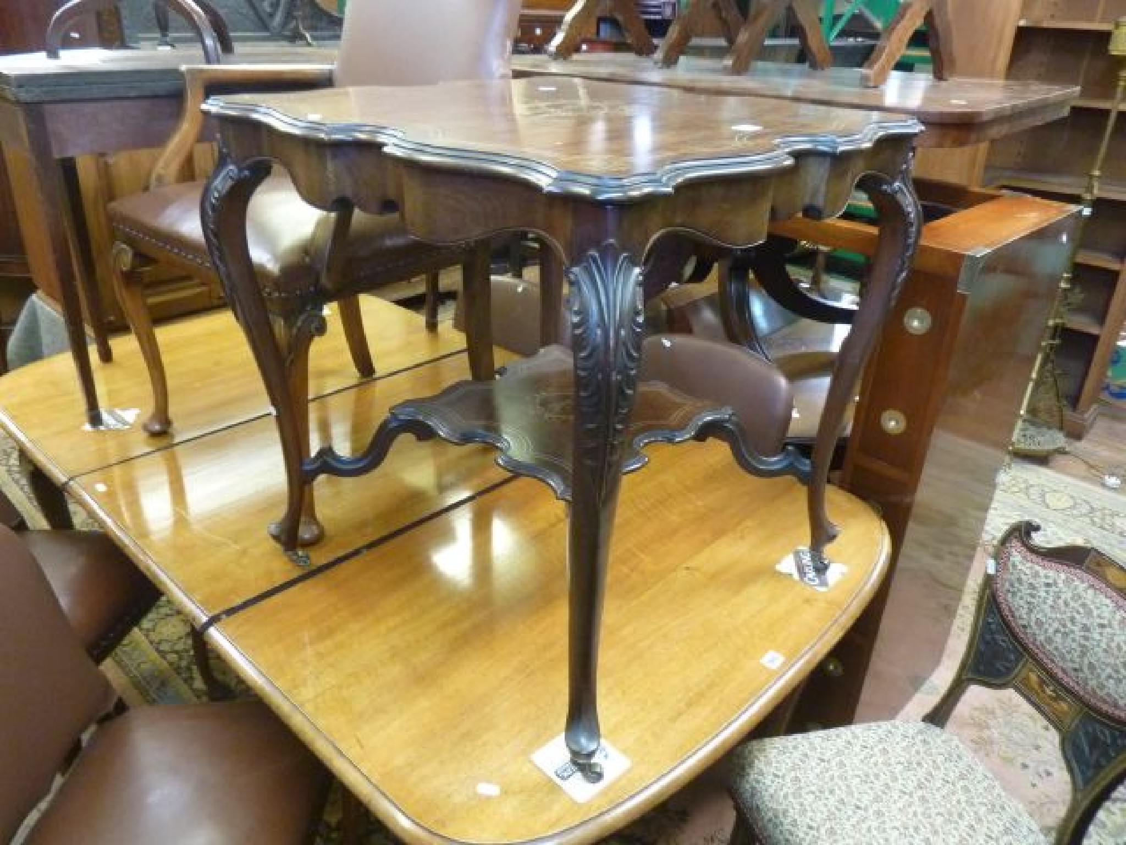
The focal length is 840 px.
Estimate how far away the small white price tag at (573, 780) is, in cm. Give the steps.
Edge pixels: (555, 737), (607, 786)
Physical span ≈ 7.1 cm
Span in the image = sqrt((607 - 555)^2 + (786 - 737)^2) = 71 px
Distance from the camera = focal length * physical span / span in the image = 840 * 7.1 / 71 = 84.0 cm
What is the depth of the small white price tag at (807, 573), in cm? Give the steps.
Edge pixels: (784, 557), (838, 581)
Physical span ≈ 8.0 cm
Span in the image = sqrt((838 - 784)^2 + (581 - 557)^2) = 59 px
Distance from the camera = focal length * physical span / span in the image = 840 * 8.0 / 59 = 113.9 cm
